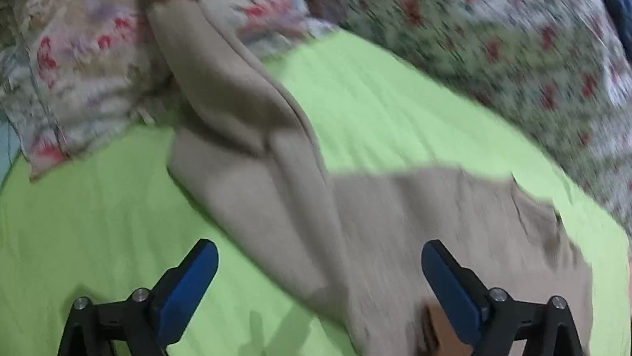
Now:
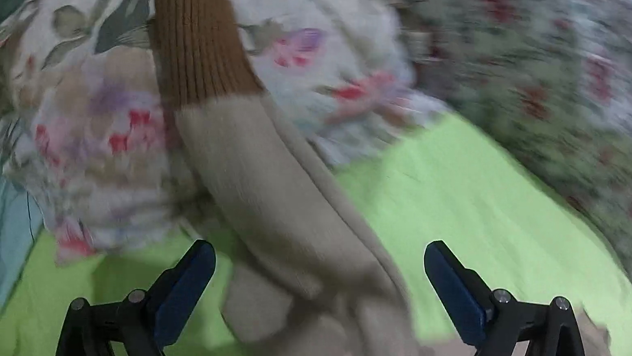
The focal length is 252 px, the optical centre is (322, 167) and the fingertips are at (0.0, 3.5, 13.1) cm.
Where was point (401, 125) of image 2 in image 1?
[300, 37]
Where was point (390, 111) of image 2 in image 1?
[290, 29]
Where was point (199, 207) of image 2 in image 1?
[151, 99]
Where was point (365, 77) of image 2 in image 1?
[267, 3]
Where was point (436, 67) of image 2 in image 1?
[326, 1]
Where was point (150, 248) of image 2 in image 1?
[112, 140]
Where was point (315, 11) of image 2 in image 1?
out of view
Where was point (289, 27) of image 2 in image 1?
out of view
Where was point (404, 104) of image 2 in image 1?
[301, 25]
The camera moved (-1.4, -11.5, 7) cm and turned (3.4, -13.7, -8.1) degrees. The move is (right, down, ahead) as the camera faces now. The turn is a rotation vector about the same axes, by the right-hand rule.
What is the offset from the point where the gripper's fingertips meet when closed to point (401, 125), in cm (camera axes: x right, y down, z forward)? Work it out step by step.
Same point in image 1: (300, 37)
Lens distortion: too large to triangulate
Estimated depth ≈ 25.4 cm
Right of the camera ≈ 8.4 cm
Down from the camera ≈ -4.4 cm
From the fingertips = (right, down, depth) - fingertips = (8.4, -4.4, 25.4) - (0.0, 3.5, 13.1) = (8.4, -7.9, 12.3) cm
Would closing now pinch that exact spot? no
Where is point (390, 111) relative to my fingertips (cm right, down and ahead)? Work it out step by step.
Same point in image 1: (290, 29)
Lens distortion: too large to triangulate
Estimated depth ≈ 25.1 cm
Right of the camera ≈ 7.1 cm
Down from the camera ≈ -5.8 cm
From the fingertips = (right, down, depth) - fingertips = (7.1, -5.8, 25.1) - (0.0, 3.5, 13.1) = (7.1, -9.3, 12.0) cm
Would closing now pinch that exact spot? no
